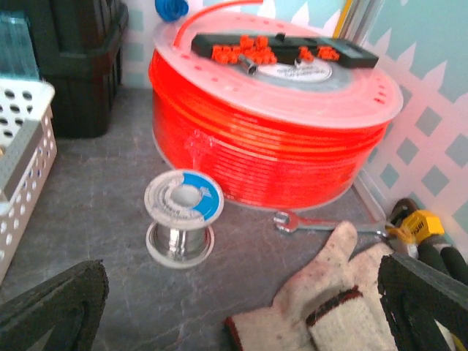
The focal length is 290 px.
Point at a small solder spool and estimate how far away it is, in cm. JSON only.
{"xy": [184, 200], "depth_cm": 22.8}
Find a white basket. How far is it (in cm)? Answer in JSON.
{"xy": [26, 133], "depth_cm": 21.8}
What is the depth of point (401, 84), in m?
0.40
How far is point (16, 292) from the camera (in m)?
0.21
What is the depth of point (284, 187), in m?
0.30
